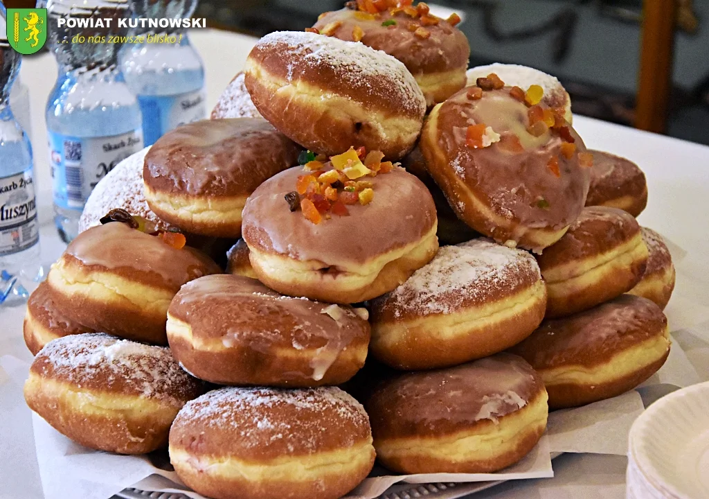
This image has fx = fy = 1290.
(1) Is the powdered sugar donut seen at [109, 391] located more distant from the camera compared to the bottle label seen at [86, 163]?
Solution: No.
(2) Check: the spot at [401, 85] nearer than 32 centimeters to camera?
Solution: No.
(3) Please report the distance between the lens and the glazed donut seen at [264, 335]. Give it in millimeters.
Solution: 582 millimeters or so.
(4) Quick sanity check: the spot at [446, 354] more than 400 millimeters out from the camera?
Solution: Yes.
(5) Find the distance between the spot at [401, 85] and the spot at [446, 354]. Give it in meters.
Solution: About 0.140 meters apart.
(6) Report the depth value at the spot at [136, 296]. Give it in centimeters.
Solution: Roughly 63.1 centimeters from the viewpoint.
